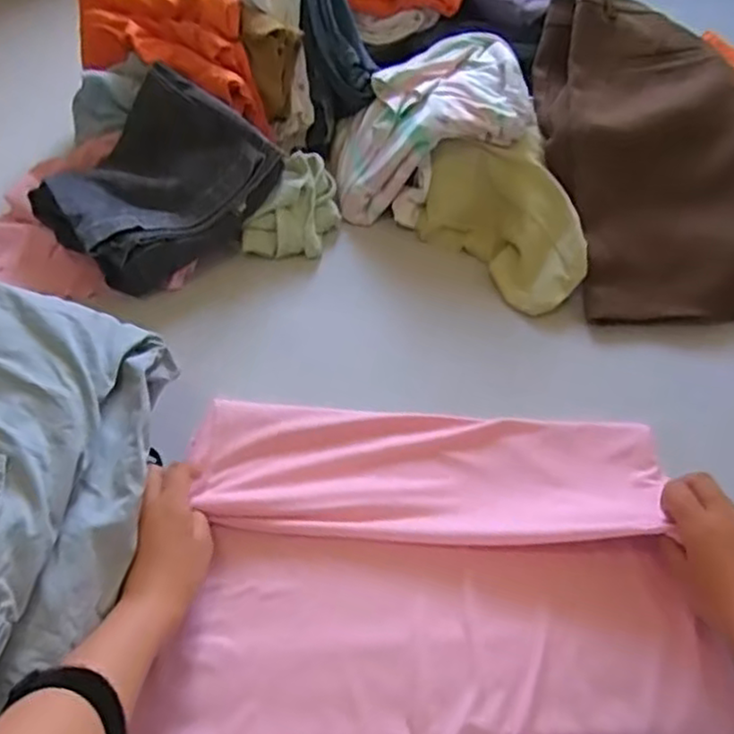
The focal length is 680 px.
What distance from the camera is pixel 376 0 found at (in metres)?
0.835

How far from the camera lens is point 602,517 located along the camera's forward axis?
0.569m

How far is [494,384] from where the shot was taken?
721 mm

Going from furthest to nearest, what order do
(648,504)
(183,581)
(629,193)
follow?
1. (629,193)
2. (648,504)
3. (183,581)

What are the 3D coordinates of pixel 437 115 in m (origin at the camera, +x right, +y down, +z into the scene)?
(0.074, -0.266, 0.721)

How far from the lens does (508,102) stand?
729 mm

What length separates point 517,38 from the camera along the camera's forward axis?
82.3cm

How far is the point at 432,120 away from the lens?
0.724 metres

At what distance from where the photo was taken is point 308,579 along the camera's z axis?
1.865 feet

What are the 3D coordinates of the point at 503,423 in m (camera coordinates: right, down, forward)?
(0.129, 0.054, 0.641)

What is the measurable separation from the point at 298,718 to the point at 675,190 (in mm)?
626

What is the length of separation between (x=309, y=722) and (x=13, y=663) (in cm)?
21.3

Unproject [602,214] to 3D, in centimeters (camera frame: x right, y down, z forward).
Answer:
(25.3, -16.4, 73.1)

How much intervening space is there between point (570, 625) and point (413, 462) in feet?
0.617

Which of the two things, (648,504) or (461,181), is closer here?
(648,504)

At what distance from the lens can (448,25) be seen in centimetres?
84.7

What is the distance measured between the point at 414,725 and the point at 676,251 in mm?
523

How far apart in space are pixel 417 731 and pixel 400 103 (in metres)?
0.619

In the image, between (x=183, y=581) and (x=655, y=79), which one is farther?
(x=655, y=79)

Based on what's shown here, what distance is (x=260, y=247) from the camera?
0.764m

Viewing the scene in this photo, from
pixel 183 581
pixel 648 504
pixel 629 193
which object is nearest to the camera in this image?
pixel 183 581

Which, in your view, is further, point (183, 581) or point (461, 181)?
point (461, 181)

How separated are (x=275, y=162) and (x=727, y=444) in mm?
534
